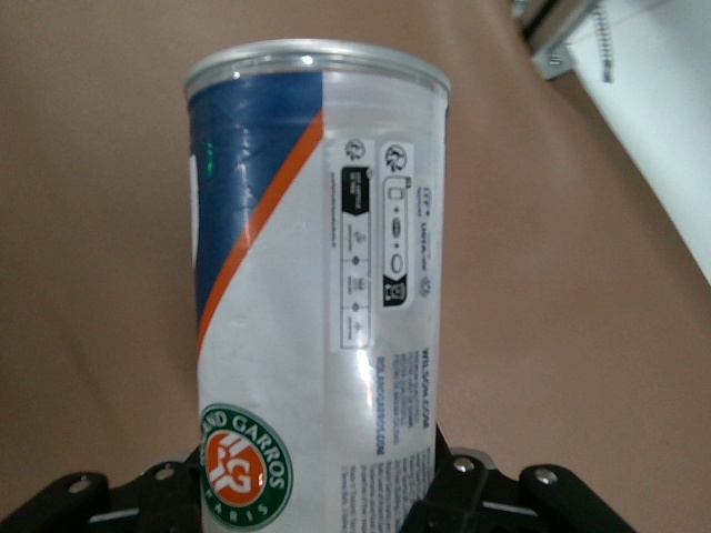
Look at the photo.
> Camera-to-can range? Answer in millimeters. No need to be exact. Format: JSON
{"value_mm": 93}
